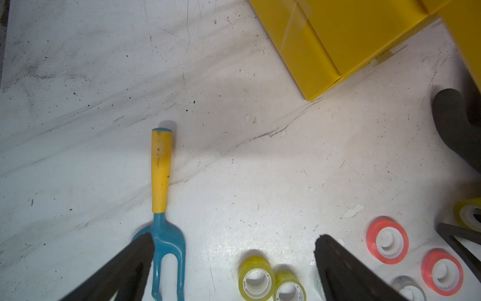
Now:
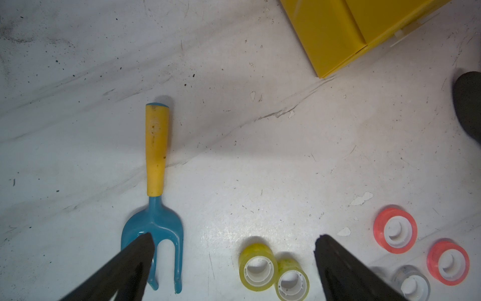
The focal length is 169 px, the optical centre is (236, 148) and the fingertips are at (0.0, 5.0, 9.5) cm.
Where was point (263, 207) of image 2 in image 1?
[260, 221]
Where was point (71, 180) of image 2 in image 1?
[83, 199]
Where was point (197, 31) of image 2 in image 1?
[197, 63]
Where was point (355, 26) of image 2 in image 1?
[331, 62]
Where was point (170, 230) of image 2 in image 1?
[173, 245]
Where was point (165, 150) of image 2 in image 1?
[169, 170]
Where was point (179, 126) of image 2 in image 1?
[181, 147]
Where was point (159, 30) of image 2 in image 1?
[163, 64]
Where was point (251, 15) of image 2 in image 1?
[244, 48]
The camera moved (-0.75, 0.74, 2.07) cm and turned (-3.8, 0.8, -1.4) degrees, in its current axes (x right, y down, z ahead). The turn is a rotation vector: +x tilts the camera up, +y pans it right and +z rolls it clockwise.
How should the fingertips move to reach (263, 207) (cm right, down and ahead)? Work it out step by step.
Same point in image 1: (260, 221)
Lens distortion: small
With the camera's turn undone = (260, 221) rotated by (3.8, -0.8, 1.4) degrees = (255, 208)
Shift in x = 255 - 263 = -8 px, too small to triangulate
Estimated depth: about 22.1 cm
Right of the camera: about 3.6 cm
Down from the camera: about 7.3 cm
From the fingertips = (right, down, depth) - fingertips = (3.6, 7.3, 22.1) - (0.0, 5.0, 9.5) = (3.6, 2.3, 12.6) cm
If I closed now, would that point be between the fingertips? no
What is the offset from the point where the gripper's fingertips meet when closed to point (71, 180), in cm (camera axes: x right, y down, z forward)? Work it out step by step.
Same point in image 1: (83, 199)
Lens distortion: small
With the camera's turn undone = (83, 199) rotated by (3.8, -0.8, 1.4) degrees = (80, 184)
Shift in x = 80 - 71 = 9 px, too small to triangulate
Estimated depth: about 20.9 cm
Right of the camera: about -20.4 cm
Down from the camera: about 3.7 cm
From the fingertips = (right, down, depth) - fingertips = (-20.4, 3.7, 20.9) - (0.0, 5.0, 9.5) = (-20.4, -1.3, 11.4) cm
If I closed now, would that point be between the fingertips? no
